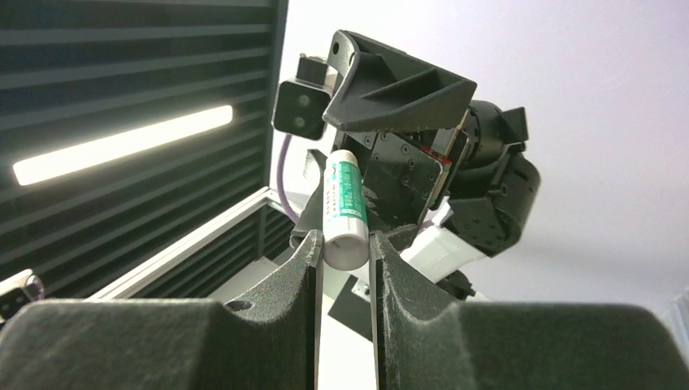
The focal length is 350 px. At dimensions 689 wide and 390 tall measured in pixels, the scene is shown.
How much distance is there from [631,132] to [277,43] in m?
2.536

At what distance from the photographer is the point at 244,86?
2.655m

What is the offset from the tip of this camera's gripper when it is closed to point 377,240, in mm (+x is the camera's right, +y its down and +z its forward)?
(13, -10, -6)

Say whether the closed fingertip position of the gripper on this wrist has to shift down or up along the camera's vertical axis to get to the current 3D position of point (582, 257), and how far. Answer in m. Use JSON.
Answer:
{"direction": "down", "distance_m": 0.086}

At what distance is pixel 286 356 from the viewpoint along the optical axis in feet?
0.214

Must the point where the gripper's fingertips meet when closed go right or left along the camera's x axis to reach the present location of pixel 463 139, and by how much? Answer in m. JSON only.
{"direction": "right", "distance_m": 0.065}

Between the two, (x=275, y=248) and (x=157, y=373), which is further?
(x=275, y=248)

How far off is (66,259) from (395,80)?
2.696 meters

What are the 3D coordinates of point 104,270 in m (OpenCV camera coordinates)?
(-1.751, 0.505, 2.476)

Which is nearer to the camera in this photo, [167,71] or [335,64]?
[335,64]

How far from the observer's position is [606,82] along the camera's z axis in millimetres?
534

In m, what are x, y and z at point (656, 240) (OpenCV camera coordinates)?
(0.525, 0.071, 0.599)

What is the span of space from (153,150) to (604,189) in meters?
2.431

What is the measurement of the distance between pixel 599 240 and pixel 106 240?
8.802 feet

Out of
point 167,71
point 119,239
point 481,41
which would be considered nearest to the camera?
point 481,41

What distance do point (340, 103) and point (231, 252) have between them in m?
3.505

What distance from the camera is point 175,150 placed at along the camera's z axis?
2.417 m

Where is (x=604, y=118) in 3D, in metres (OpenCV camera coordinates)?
(0.404, -0.130, 0.557)

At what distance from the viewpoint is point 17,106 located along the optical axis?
161.2 cm

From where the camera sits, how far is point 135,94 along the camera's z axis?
6.565 ft

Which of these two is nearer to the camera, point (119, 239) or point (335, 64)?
point (335, 64)

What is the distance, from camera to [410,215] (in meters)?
0.212

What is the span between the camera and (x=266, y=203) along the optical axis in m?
1.007

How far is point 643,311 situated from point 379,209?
179mm

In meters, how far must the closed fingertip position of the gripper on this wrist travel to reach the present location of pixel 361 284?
1.287

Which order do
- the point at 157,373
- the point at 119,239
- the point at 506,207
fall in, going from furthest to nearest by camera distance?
the point at 119,239, the point at 506,207, the point at 157,373

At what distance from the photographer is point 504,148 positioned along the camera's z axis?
29.0cm
